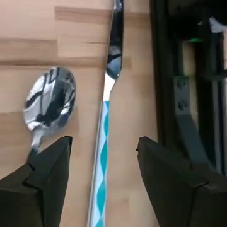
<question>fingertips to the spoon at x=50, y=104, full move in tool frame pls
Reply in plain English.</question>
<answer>Relative to the gripper's fingertips, the spoon at x=50, y=104 is positioned 44 millimetres left, 3 millimetres up and 69 millimetres forward.</answer>
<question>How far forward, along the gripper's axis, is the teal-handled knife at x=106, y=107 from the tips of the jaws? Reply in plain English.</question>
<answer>The along-axis distance from the fingertips to the teal-handled knife at x=106, y=107 works out to 89 millimetres.</answer>
